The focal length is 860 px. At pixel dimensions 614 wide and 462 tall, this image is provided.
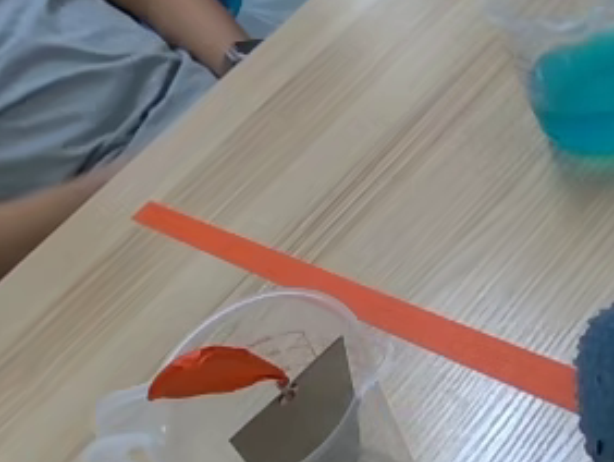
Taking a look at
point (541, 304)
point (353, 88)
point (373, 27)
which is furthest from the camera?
point (373, 27)

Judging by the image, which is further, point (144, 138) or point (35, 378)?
point (144, 138)

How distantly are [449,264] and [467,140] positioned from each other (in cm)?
10.2

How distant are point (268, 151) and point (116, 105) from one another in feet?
1.228

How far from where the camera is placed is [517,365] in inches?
15.33

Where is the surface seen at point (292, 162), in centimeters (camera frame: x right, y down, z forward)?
(-1.1, -4.5, 57.8)

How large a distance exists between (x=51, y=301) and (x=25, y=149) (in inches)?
14.69

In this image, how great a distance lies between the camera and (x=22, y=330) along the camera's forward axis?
1.807 feet

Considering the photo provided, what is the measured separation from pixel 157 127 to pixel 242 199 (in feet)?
1.260

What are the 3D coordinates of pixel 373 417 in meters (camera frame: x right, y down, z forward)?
(0.024, 0.069, 0.318)

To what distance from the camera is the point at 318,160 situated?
22.31 inches

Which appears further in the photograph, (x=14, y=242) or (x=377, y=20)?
(x=14, y=242)

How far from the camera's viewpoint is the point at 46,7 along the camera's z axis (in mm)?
902

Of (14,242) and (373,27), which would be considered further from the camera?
(14,242)

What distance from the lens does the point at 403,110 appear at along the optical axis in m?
0.572

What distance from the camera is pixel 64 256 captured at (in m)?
0.600

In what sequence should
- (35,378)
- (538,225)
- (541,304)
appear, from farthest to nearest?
(35,378) → (538,225) → (541,304)

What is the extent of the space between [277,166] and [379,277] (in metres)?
0.147

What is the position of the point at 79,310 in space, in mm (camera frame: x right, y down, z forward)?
(-148, 51, 542)

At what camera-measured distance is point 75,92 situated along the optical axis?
0.900 metres

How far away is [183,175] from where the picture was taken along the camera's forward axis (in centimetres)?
61.7

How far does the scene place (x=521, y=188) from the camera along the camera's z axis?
0.476 m

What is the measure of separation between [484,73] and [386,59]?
8.4 centimetres
